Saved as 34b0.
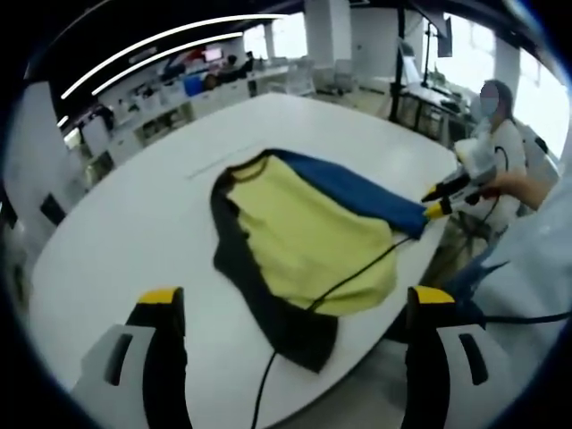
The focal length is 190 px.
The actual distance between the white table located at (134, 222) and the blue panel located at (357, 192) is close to 57 centimetres.
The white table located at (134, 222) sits 38 centimetres from the camera.
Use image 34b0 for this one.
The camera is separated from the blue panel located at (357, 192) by 37 centimetres.
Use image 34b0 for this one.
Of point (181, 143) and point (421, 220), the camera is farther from point (181, 143).
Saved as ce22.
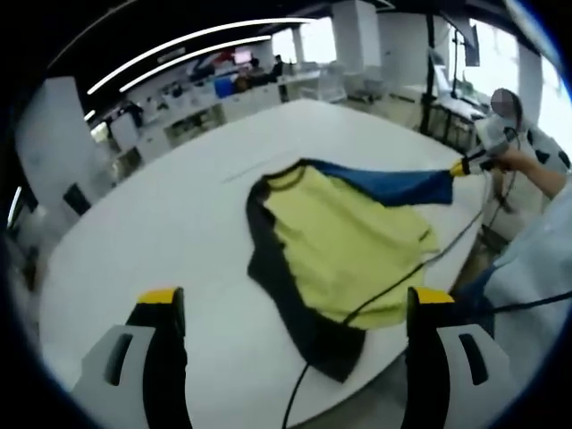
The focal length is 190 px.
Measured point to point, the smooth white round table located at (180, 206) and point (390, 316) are 57 centimetres apart.
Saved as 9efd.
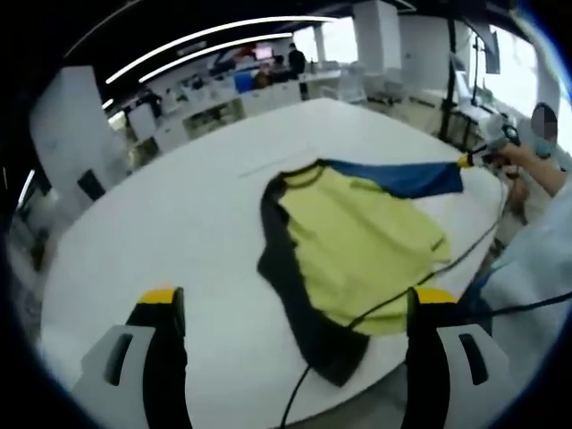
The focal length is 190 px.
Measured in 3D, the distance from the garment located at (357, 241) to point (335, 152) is 34 centimetres.
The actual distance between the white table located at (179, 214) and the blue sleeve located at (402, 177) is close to 61 centimetres.
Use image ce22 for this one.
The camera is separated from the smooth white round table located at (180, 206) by 49 centimetres.
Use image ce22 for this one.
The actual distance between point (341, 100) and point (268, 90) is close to 100 centimetres.
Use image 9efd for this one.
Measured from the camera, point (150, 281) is 32 centimetres away.
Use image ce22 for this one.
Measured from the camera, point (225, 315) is 26 centimetres away.
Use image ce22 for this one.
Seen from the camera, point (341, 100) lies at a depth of 224 centimetres.
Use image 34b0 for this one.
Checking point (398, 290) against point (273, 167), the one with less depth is point (398, 290).
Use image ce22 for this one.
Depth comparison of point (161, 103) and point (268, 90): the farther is point (161, 103).
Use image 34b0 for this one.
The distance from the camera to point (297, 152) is 47 centimetres.
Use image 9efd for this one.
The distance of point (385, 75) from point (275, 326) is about 400 centimetres.
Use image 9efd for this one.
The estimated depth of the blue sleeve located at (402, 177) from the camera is 42 centimetres.
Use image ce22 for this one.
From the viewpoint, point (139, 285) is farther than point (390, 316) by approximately 8 centimetres.
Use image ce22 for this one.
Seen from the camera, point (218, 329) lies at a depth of 24 centimetres.
